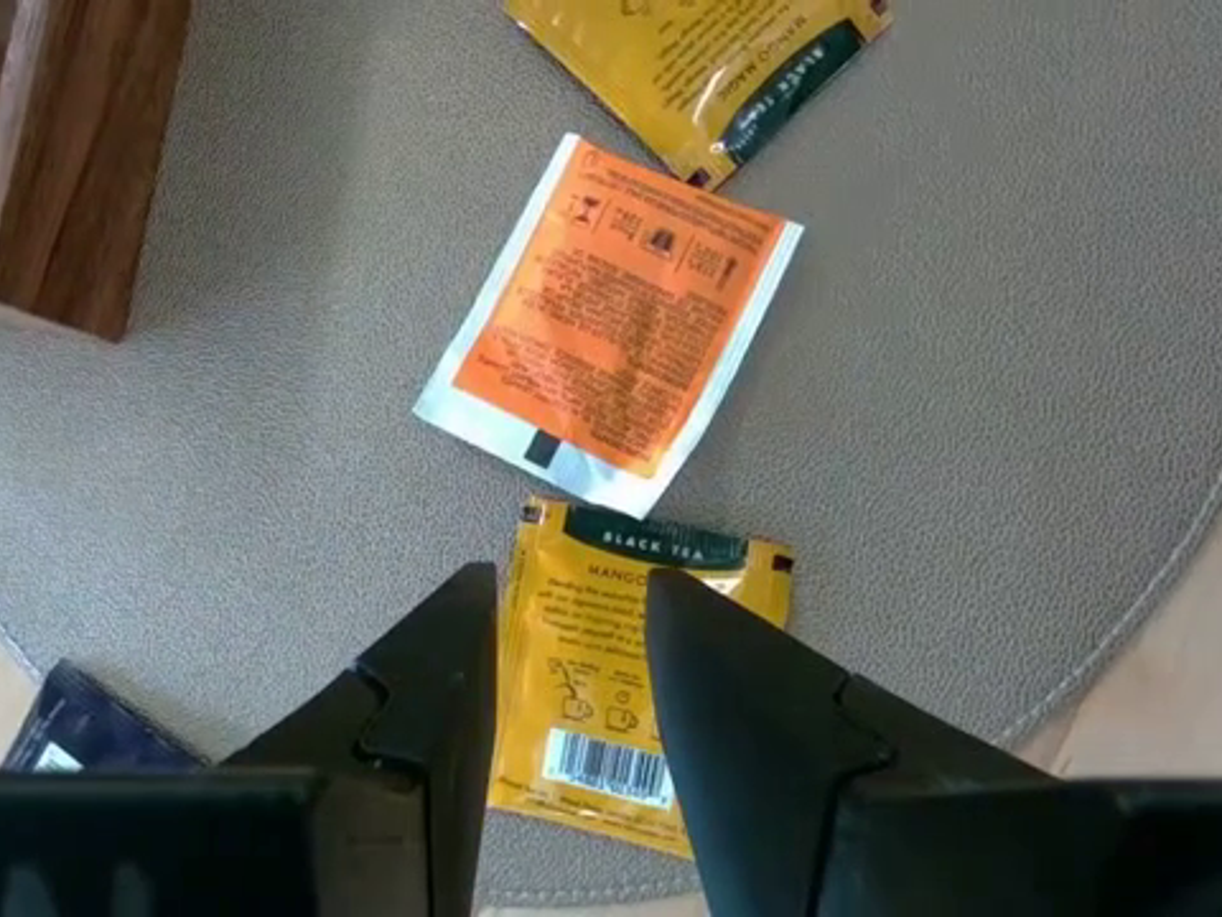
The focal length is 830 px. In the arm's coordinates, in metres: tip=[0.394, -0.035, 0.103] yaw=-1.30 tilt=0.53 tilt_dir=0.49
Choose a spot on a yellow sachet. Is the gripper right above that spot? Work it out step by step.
Yellow sachet: at (612, 701)
Where the gripper would land: (602, 608)
Gap right in the picture ~ 0.002 m
Gap up in the picture ~ -0.022 m
Picture right, in the arm's axes = (cos(yaw), sin(yaw)) = (cos(-1.30), sin(-1.30)) = (0.267, -0.964)
Picture up, in the arm's axes = (-sin(yaw), cos(yaw)) = (0.964, 0.267)
Move = gap right * picture right + gap up * picture up = 0.002 * (0.267, -0.964) + (-0.022) * (0.964, 0.267) = (-0.021, -0.008) m
New position = tip + move = (0.394, -0.035) + (-0.021, -0.008) = (0.373, -0.043) m
Distance to move = sqrt((-0.021)**2 + (-0.008)**2) = 0.022 m
Lined up (within 0.02 m)? 0.022 >= 0.02, so no
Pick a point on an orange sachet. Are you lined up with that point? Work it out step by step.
Orange sachet: at (619, 317)
Where the gripper would land: (602, 608)
Gap right in the picture ~ 0.006 m
Gap up in the picture ~ 0.072 m
Picture right, in the arm's axes = (cos(yaw), sin(yaw)) = (cos(-1.30), sin(-1.30)) = (0.267, -0.964)
Picture up, in the arm's axes = (-sin(yaw), cos(yaw)) = (0.964, 0.267)
Move = gap right * picture right + gap up * picture up = 0.006 * (0.267, -0.964) + 0.072 * (0.964, 0.267) = (0.071, 0.013) m
New position = tip + move = (0.394, -0.035) + (0.071, 0.013) = (0.465, -0.022) m
Distance to move = sqrt(0.071**2 + 0.013**2) = 0.072 m
Lined up (within 0.02 m)? 0.072 >= 0.02, so no
